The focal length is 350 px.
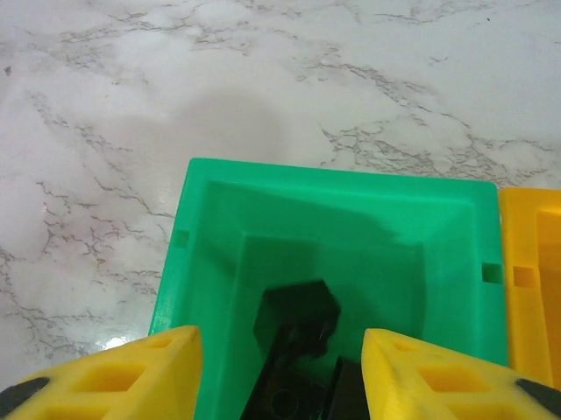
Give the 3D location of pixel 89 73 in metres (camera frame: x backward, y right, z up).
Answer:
(-0.265, -0.148, 0.109)

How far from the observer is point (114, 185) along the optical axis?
0.230 metres

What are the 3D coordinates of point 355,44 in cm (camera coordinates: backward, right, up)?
(-25.2, 5.5, 12.4)

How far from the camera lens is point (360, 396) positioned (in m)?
0.146

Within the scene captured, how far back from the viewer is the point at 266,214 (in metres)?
0.167

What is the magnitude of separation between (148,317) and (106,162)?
0.111 m

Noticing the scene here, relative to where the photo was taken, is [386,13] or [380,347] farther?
[386,13]

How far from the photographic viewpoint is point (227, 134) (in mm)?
236

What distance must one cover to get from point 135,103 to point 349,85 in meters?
0.155

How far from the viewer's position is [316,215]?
0.158 meters

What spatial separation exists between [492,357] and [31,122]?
0.313m

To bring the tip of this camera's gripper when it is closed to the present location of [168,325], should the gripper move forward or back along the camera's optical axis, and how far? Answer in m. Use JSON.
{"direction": "forward", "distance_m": 0.028}

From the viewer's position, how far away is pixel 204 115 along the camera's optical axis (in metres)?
0.243

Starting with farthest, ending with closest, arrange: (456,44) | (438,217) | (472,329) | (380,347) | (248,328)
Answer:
(456,44) > (248,328) > (438,217) > (472,329) > (380,347)

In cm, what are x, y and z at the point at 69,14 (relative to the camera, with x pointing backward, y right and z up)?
(-28.8, -17.8, 16.8)

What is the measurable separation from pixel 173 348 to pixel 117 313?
0.485 ft

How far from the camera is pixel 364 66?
0.245 metres

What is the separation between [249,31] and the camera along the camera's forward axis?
10.42 inches

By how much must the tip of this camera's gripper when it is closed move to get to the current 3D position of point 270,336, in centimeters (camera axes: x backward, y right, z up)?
(-6.7, -0.5, -2.2)

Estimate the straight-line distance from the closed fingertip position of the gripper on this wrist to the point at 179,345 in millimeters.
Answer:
29

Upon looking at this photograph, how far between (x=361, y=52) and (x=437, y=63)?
54 millimetres

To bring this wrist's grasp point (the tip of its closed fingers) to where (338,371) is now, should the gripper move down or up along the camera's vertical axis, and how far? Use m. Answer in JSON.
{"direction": "down", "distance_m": 0.035}

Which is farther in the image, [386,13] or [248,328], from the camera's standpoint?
[386,13]

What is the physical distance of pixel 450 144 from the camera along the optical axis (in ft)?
0.719

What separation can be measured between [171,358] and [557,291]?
0.202 metres

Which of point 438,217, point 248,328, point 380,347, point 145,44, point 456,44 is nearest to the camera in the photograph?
point 380,347
